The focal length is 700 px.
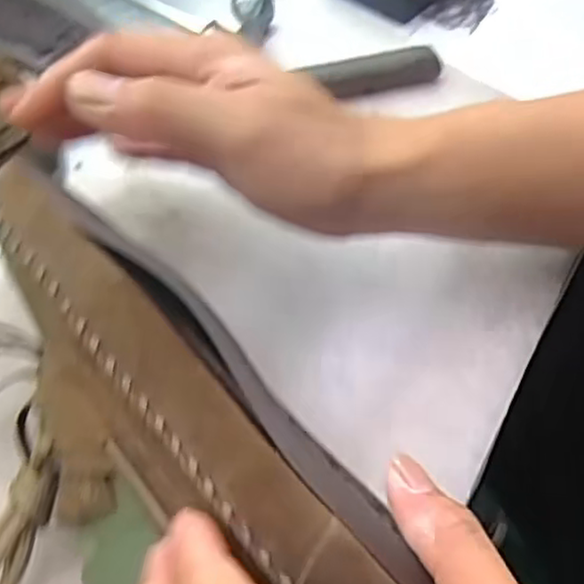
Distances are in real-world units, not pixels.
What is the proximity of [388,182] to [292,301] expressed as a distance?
9.6cm

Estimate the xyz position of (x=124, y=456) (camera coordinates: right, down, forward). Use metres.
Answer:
(-0.056, 0.055, 0.249)

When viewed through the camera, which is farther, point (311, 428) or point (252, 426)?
point (311, 428)

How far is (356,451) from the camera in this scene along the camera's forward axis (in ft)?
1.019

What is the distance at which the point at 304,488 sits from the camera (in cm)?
23.1

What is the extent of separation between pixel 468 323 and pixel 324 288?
7.4 centimetres

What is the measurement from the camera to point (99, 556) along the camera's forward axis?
261mm

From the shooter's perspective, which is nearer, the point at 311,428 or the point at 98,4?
the point at 311,428

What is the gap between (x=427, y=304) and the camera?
0.351m

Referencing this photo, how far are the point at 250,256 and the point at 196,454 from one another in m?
0.140

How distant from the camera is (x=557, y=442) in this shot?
19.05 inches

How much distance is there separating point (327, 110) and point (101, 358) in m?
0.122

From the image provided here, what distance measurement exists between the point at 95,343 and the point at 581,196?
20.6 cm

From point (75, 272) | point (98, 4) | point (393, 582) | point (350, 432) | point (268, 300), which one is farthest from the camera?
point (98, 4)

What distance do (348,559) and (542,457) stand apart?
30.6 cm

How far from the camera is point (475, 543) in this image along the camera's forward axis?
22.2 centimetres

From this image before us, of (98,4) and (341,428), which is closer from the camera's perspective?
(341,428)

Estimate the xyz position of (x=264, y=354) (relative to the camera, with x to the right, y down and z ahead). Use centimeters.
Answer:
(-1.2, 2.9, 33.5)

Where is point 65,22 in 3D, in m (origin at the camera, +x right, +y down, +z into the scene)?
(-0.173, -0.206, 0.535)

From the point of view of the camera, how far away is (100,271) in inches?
9.94

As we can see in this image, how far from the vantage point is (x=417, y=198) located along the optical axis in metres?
0.284

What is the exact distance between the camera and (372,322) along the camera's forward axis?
0.347 metres

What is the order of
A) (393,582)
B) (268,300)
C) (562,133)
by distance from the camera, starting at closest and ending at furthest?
(393,582), (562,133), (268,300)
